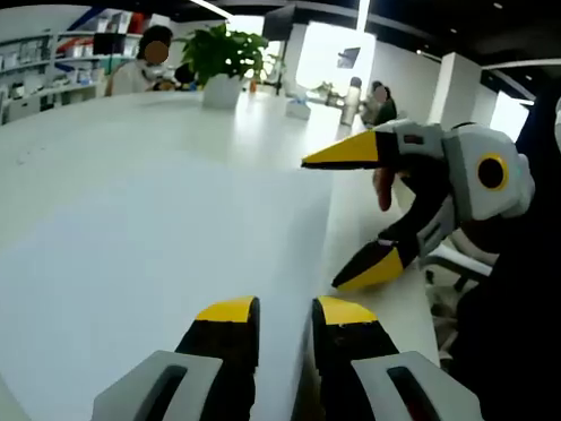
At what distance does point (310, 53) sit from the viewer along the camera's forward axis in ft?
15.576

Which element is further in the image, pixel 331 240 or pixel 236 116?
pixel 236 116

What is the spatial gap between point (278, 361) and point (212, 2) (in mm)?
6351

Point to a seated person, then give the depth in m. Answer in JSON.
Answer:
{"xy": [141, 63], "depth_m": 1.143}

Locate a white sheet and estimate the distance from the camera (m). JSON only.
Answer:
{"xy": [136, 272], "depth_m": 0.126}

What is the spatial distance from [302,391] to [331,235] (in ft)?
0.512

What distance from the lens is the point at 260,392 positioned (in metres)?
0.083

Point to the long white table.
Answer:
[249, 126]

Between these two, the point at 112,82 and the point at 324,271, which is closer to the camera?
the point at 324,271

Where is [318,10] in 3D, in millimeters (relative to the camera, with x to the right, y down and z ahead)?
(860, -4545, 4019)

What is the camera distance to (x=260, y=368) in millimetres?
94

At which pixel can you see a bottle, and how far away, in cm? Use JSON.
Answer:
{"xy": [351, 103], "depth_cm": 93.5}

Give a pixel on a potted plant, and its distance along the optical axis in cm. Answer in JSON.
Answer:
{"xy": [221, 58], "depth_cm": 65.4}

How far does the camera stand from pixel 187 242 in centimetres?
16.2

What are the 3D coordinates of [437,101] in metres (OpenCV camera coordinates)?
(3.621, -2.467, 4.231)

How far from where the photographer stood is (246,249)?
16.8 cm

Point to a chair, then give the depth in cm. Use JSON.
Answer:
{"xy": [452, 263], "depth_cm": 39.1}

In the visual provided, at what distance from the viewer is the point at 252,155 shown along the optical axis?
1.297ft

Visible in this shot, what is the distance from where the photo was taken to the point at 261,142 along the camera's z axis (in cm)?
48.3

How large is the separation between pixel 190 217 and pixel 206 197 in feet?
0.125

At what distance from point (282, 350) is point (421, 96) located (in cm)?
627.9

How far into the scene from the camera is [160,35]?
1.083 m

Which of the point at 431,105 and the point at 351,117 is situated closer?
the point at 351,117
